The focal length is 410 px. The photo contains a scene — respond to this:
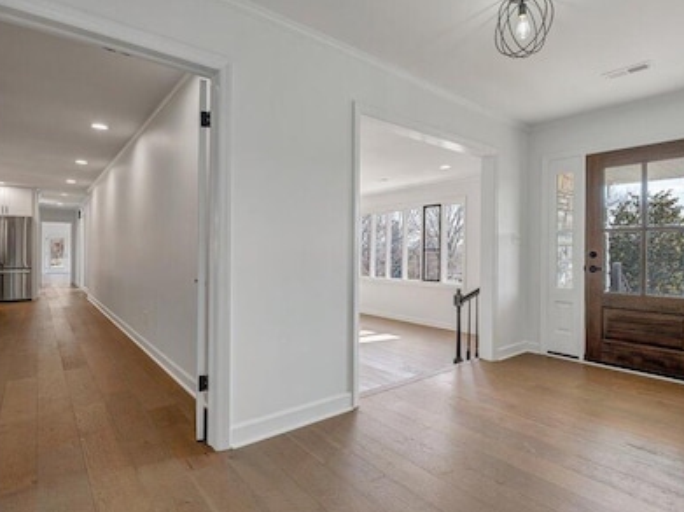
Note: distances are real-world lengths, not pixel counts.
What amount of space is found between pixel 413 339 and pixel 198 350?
150 inches

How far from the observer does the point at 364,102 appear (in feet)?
9.95

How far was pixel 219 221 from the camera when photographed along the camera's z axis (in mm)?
2348

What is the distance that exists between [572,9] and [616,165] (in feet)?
7.07

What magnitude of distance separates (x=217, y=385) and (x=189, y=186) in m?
1.75

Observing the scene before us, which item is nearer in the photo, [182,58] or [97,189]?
[182,58]

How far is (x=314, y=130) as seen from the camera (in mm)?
2734

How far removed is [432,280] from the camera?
7208mm

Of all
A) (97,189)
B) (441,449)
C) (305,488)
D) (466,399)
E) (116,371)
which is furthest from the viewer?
(97,189)

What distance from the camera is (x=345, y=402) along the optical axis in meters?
2.91

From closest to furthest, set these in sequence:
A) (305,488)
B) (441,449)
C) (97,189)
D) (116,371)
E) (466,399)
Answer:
1. (305,488)
2. (441,449)
3. (466,399)
4. (116,371)
5. (97,189)

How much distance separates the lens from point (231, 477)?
207 centimetres

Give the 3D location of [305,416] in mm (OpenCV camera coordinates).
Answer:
(-239, 1044, 2682)

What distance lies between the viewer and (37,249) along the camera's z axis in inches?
354

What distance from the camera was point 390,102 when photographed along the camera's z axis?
321 centimetres

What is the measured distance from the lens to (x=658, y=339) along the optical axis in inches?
148

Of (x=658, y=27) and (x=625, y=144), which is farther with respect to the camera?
(x=625, y=144)

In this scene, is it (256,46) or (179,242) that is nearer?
(256,46)

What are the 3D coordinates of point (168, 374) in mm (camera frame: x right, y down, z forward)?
(-1572, 1080, 3744)

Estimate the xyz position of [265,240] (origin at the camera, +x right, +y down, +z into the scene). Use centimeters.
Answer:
(-47, -10, 252)

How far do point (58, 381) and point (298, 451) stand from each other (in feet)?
7.99

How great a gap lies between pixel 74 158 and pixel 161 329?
13.2 ft

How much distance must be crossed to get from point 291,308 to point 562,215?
3.31 meters
